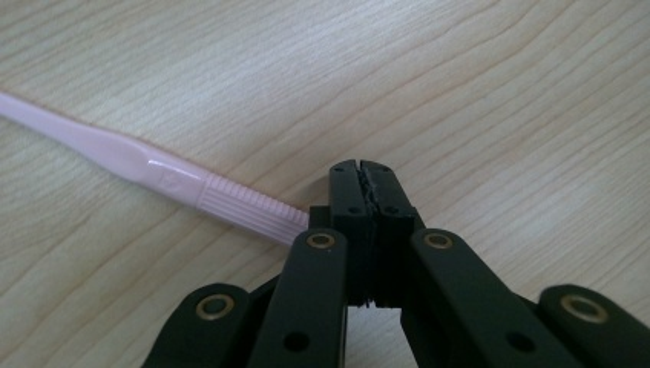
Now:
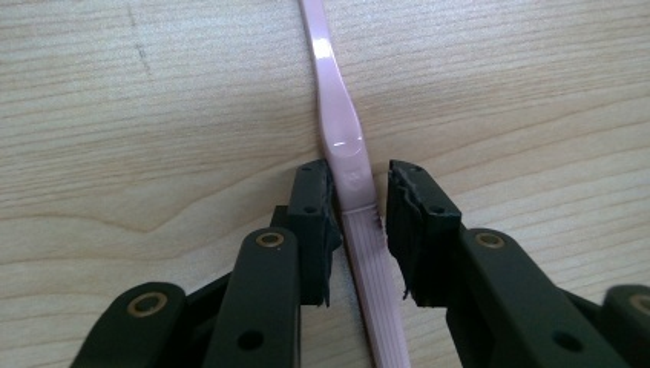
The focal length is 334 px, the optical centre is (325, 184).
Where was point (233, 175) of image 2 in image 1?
[15, 273]
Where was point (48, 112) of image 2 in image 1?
out of view
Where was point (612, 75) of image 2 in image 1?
[367, 43]
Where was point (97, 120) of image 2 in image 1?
out of view
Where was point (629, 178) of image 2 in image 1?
[437, 132]
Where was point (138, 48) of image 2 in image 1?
out of view
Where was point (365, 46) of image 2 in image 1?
[97, 105]
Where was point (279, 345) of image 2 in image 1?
on the gripper
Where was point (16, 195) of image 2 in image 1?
out of view
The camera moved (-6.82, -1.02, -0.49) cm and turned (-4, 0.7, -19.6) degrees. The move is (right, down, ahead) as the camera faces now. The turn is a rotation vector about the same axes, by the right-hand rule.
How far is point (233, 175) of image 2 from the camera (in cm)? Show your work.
In image 1: (15, 273)
Lens distortion: small
Corrected for the turn = (15, 273) rotated by (4, -0.7, 19.6) degrees = (1, 140)
Shift in x = 1 − 233 = -232 px
Pixels from centre = 1 − 325 = -324 px
Depth = (focal length × move right − pixels from centre × move ahead) ÷ shift = (334 × (-6.82) − (-324) × (-0.49)) ÷ (-232) = (-2277.88 − 158.76) ÷ (-232) = -2436.64 ÷ (-232) = 10.5 cm
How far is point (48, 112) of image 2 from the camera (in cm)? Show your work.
In image 1: out of view, so can't triangulate
Depth by eye ≈ 9.3 cm
